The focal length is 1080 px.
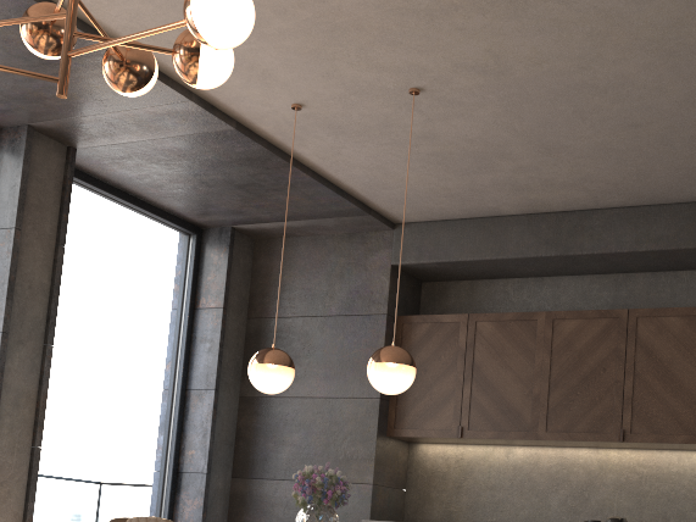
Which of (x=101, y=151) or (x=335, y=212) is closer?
(x=101, y=151)

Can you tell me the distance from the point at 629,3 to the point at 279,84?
1.90 m

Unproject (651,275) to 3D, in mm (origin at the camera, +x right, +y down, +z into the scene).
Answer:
(2042, 84, 7184)

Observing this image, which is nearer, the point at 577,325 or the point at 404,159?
the point at 404,159

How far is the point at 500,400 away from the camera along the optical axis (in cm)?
712

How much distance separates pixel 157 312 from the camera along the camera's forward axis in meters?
7.75

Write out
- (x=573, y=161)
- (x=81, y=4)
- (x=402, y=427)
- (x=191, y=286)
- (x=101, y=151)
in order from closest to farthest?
(x=81, y=4), (x=573, y=161), (x=101, y=151), (x=402, y=427), (x=191, y=286)

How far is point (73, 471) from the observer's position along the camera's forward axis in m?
6.93

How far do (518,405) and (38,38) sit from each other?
13.5ft

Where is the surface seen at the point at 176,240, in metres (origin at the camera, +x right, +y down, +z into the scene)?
(-1.22, -0.13, 7.98)

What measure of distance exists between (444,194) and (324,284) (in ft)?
4.32

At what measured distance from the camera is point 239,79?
18.7 feet

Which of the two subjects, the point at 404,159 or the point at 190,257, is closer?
the point at 404,159

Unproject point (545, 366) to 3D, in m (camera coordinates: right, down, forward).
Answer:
(1.30, 0.69, 7.02)

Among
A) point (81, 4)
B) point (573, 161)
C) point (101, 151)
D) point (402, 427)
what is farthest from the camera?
point (402, 427)

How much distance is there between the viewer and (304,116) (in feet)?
19.9

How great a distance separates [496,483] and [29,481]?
121 inches

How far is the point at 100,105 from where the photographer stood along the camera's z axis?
240 inches

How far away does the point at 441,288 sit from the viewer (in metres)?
7.98

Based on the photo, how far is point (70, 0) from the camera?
352cm

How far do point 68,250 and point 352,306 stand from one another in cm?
195

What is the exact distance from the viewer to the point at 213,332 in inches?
310

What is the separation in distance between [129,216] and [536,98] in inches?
127
